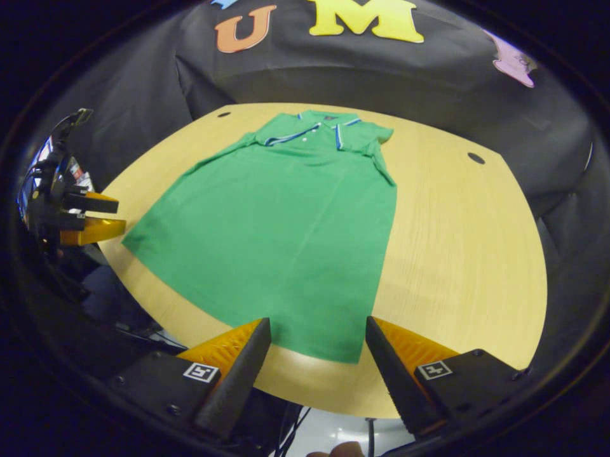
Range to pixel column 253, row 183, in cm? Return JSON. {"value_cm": 31.7}
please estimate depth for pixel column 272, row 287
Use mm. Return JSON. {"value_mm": 205}
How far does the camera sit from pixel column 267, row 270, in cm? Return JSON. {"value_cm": 21.9}
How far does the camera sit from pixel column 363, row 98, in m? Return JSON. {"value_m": 0.522}
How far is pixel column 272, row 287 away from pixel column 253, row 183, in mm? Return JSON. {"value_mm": 196}
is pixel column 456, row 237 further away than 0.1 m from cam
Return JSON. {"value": true}
